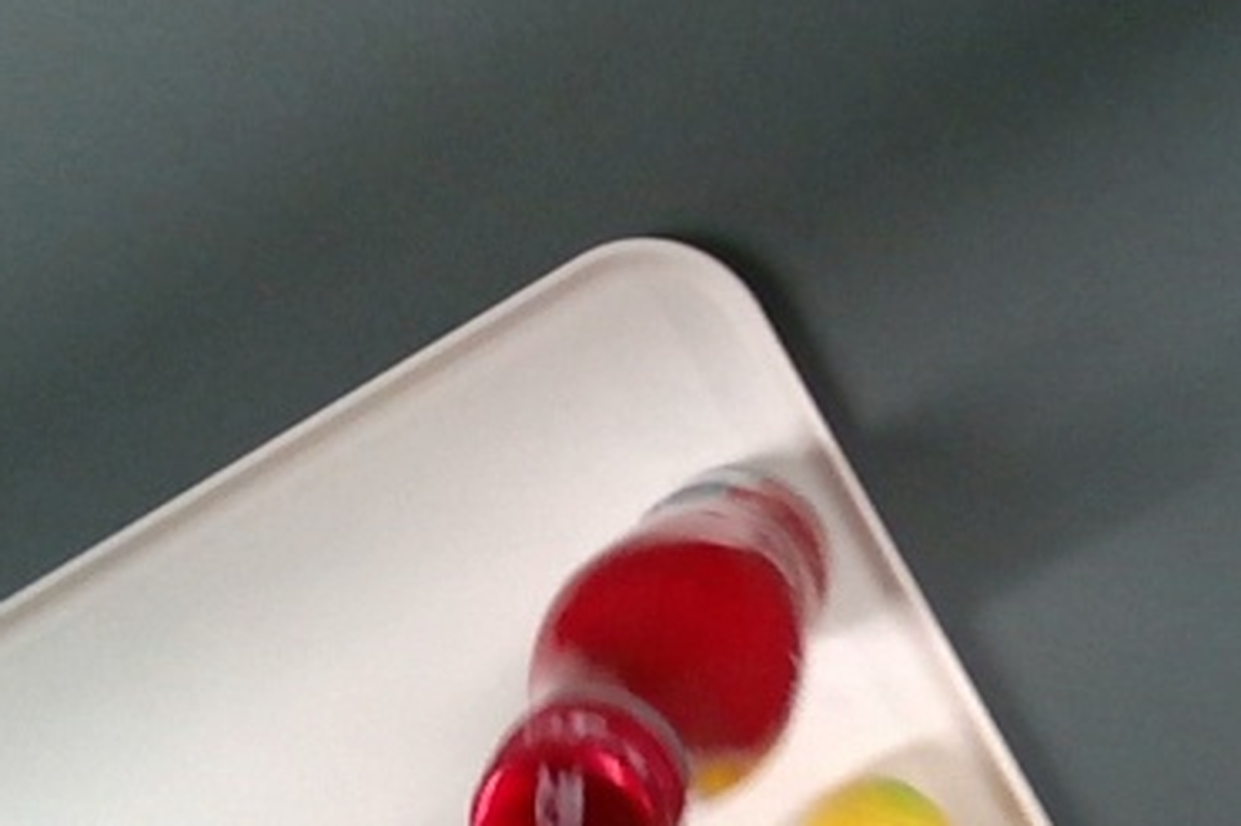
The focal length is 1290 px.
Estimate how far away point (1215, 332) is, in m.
0.336
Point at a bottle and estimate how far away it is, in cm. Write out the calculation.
Position in the image: (663, 670)
Endpoints: (554, 600), (736, 777)
Size in pixels = √((736 − 554)² + (777 − 600)²) = 254 px
Real size ≈ 4.5 cm
Distance = focal length × real size ÷ size in pixels = 1290 × 4.5 ÷ 254 = 22.9 cm
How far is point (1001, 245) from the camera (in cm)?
33.8
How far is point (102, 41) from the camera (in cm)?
34.9
